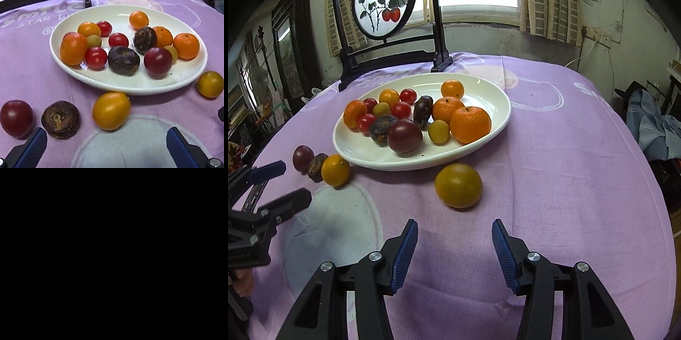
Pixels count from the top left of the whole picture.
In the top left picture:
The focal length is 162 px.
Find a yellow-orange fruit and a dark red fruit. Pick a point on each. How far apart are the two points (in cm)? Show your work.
Yellow-orange fruit: at (111, 110), depth: about 15.1 cm
Dark red fruit: at (16, 118), depth: about 14.7 cm
Offset across the image: about 9.9 cm
Depth offset = 15.1 - 14.7 = 0.4 cm
Straight-line distance = sqrt(offset across the image^2 + depth offset^2) = sqrt(9.9^2 + 0.4^2) = 9.9 cm
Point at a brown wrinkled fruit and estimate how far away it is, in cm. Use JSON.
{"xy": [60, 119], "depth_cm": 16.0}
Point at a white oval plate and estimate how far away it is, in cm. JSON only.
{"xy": [192, 76], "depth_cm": 17.3}
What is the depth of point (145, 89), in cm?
16.2
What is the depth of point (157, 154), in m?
0.150
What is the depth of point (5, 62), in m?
0.249
